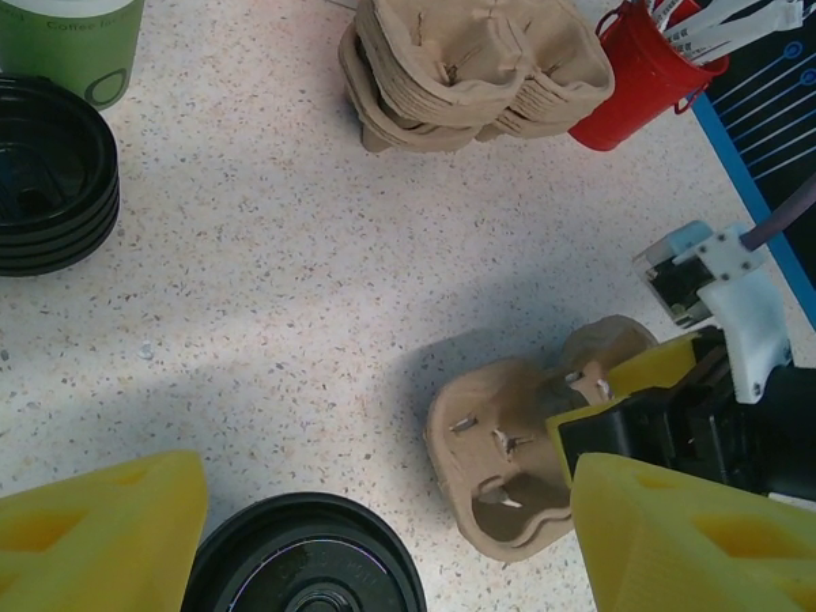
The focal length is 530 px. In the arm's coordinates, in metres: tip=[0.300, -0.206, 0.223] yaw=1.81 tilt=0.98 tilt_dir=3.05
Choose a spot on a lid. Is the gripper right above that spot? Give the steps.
Lid: pixel (297, 551)
Spot straight below the gripper: (257, 501)
Error right in the image ≈ 0.012 m
Error up in the image ≈ -0.015 m
Image right, in the arm's axes = (cos(yaw), sin(yaw)) = (cos(1.81), sin(1.81)) = (-0.237, 0.972)
Image up, in the arm's axes = (-sin(yaw), cos(yaw)) = (-0.972, -0.237)
Move = error right × image right + error up × image up = 0.012 × (-0.237, 0.972) + (-0.015) × (-0.972, -0.237) = (0.012, 0.015) m
New position = tip + move = (0.300, -0.206) + (0.012, 0.015) = (0.312, -0.191) m
Length of the move = √(0.012² + 0.015²) = 0.019 m
Lined up (within 0.02 m)? 0.019 < 0.02, so yes
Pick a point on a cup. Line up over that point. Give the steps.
Cup: pixel (74, 37)
Spot straight below the gripper: (257, 501)
Error right in the image ≈ -0.101 m
Error up in the image ≈ 0.197 m
Image right, in the arm's axes = (cos(yaw), sin(yaw)) = (cos(1.81), sin(1.81)) = (-0.237, 0.972)
Image up, in the arm's axes = (-sin(yaw), cos(yaw)) = (-0.972, -0.237)
Move = error right × image right + error up × image up = -0.101 × (-0.237, 0.972) + 0.197 × (-0.972, -0.237) = (-0.168, -0.145) m
New position = tip + move = (0.300, -0.206) + (-0.168, -0.145) = (0.132, -0.351) m
Length of the move = √((-0.168)² + (-0.145)²) = 0.222 m
Lined up before the move (within 0.02 m)? 0.222 ≥ 0.02, so no
